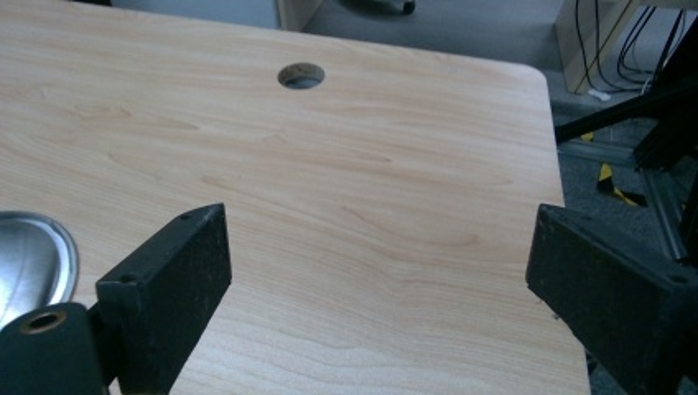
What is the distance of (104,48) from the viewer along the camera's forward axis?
0.409 m

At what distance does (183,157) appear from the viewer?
30.0 centimetres

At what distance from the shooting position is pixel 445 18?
168.6 cm

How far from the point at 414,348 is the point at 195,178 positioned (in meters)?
0.206

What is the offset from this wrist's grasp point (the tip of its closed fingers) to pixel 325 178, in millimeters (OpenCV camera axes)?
(-27, -21, 172)

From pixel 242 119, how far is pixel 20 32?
342 mm

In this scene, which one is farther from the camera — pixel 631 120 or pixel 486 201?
pixel 631 120

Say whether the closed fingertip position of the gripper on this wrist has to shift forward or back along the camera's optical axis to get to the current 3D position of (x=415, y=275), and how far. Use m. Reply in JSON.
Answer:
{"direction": "forward", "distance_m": 0.121}

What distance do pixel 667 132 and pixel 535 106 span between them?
1.054 metres

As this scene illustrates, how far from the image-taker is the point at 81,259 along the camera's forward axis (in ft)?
0.787

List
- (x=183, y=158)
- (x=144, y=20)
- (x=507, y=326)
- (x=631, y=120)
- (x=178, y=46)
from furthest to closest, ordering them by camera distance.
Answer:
(x=631, y=120) > (x=144, y=20) > (x=178, y=46) > (x=183, y=158) > (x=507, y=326)

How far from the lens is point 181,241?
75mm

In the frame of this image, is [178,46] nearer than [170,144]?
No

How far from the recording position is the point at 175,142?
12.24 inches

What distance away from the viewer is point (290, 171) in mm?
290

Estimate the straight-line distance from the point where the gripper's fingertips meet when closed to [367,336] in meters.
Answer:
0.123

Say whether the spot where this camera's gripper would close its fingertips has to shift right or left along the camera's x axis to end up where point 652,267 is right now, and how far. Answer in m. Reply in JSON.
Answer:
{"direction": "right", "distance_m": 0.046}

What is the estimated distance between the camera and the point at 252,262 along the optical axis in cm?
23.9

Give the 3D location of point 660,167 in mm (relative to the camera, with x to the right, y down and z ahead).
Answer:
(983, -95, 1117)

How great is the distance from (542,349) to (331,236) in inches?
5.73

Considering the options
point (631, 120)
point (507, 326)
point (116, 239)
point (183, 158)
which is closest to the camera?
point (507, 326)

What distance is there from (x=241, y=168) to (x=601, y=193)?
46.10 inches

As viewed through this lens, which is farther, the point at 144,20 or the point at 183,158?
the point at 144,20

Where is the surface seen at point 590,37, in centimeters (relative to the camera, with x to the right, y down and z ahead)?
(84.7, -56.1, 124.3)

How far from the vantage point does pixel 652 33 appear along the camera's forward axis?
1.614m

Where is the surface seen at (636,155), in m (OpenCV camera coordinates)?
(0.935, -0.135, 1.152)

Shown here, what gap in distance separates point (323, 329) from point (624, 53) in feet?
6.114
